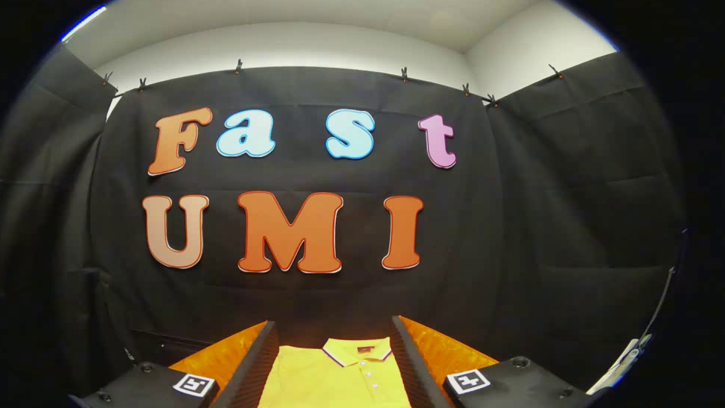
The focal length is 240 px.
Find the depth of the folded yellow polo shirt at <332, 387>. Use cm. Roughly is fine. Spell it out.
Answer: thirty-three centimetres
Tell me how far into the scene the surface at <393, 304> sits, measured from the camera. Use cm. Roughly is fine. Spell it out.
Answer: ninety centimetres
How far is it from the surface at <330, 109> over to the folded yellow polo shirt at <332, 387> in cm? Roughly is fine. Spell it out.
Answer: one hundred eleven centimetres
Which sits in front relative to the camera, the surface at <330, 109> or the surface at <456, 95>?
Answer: the surface at <330, 109>
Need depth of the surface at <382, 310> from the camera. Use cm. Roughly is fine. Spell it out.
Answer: eighty-nine centimetres
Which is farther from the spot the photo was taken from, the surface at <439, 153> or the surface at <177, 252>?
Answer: the surface at <439, 153>
